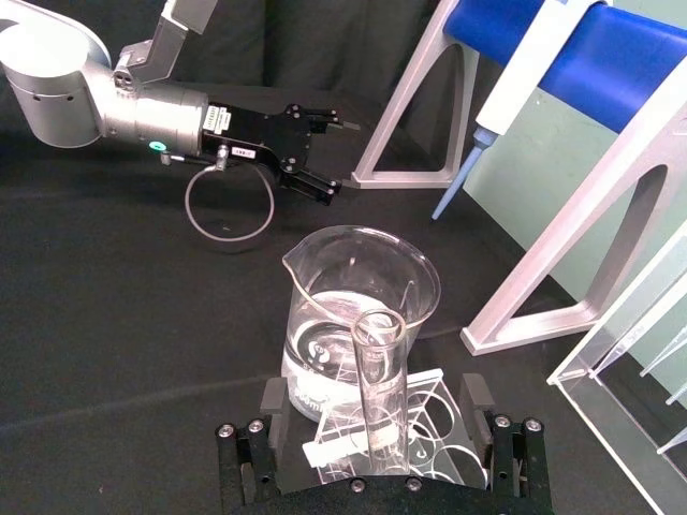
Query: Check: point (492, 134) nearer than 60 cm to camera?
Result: Yes
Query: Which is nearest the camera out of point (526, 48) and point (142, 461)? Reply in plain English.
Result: Looking at point (526, 48) and point (142, 461), what sits nearer the lens is point (142, 461).
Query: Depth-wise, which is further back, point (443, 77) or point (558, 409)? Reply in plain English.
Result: Comparing how far point (443, 77) and point (558, 409) are from the camera, the farther is point (443, 77).
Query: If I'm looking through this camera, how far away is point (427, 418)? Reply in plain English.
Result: The camera depth at point (427, 418) is 32.7 cm.
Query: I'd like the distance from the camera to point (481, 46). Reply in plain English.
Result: From the viewpoint of this photo, point (481, 46) is 41.5 cm away.
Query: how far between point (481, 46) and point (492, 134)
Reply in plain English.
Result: The vector from point (481, 46) to point (492, 134) has a length of 11.2 cm.
